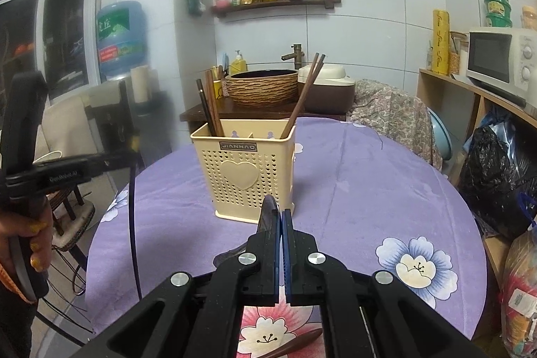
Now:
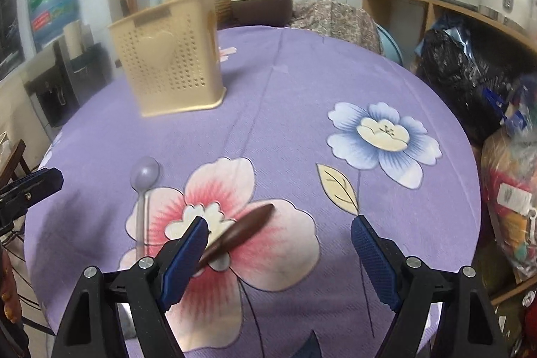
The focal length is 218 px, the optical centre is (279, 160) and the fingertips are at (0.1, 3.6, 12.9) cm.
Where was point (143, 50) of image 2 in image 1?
[227, 170]
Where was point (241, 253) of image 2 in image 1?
[296, 355]
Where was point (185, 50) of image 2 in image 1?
[266, 181]
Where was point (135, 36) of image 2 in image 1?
[219, 156]
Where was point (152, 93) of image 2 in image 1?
[229, 202]
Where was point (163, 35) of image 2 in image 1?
[247, 164]
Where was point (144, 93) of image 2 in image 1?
[222, 200]
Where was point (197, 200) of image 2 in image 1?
[268, 314]
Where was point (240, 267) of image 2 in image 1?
out of view
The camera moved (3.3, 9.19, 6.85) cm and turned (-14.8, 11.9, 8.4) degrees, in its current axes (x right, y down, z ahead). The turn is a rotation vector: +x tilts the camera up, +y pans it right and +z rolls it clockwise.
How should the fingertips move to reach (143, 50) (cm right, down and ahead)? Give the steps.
In image 1: (227, 170)
Lens distortion: too large to triangulate
Estimated depth ≈ 20.6 cm
Right of the camera ≈ -17.0 cm
Down from the camera ≈ -13.8 cm
From the fingertips = (right, down, depth) - fingertips = (-17.0, -13.8, 20.6) - (0.1, 3.6, 12.9) = (-17.1, -17.4, 7.7) cm
Is that point where the fingertips would close? no
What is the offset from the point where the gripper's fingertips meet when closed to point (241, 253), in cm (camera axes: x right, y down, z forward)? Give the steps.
In image 1: (296, 355)
Lens distortion: too large to triangulate
Estimated depth ≈ 14.2 cm
Right of the camera ≈ -2.7 cm
Down from the camera ≈ 6.5 cm
From the fingertips = (right, down, depth) - fingertips = (-2.7, 6.5, 14.2) - (0.1, 3.6, 12.9) = (-2.8, 2.9, 1.3) cm
Is that point where the fingertips would close? no
